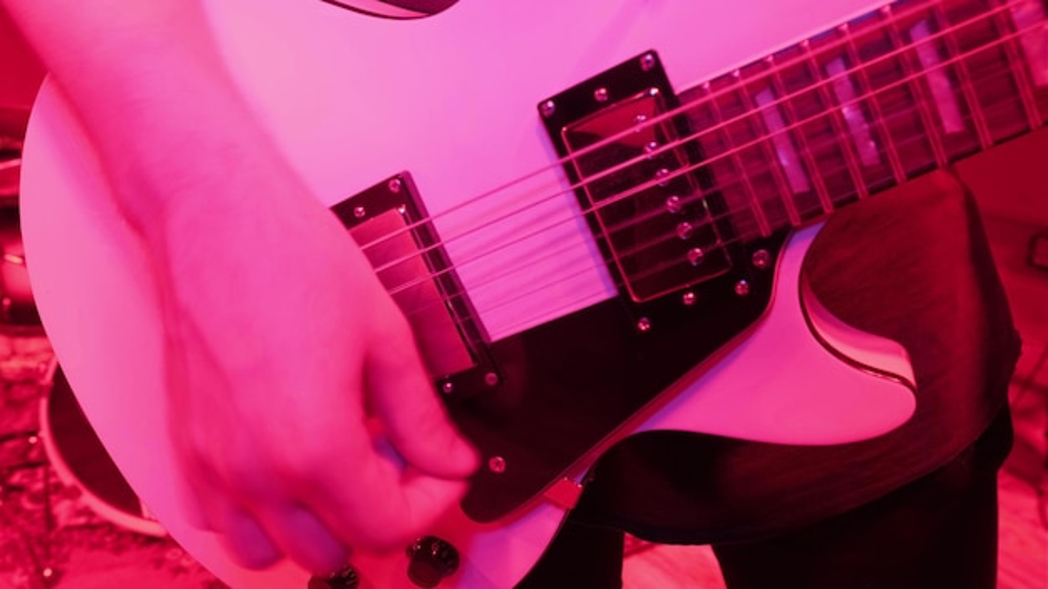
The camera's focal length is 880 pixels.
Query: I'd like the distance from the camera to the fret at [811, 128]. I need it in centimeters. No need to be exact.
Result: 31 cm
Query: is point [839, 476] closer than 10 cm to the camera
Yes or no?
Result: no
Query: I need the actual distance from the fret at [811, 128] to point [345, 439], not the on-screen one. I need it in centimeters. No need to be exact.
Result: 19 cm
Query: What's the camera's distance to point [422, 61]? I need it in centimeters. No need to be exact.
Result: 35 cm
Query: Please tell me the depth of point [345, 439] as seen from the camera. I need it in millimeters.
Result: 291 mm
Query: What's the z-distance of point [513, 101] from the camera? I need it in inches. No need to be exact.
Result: 14 in
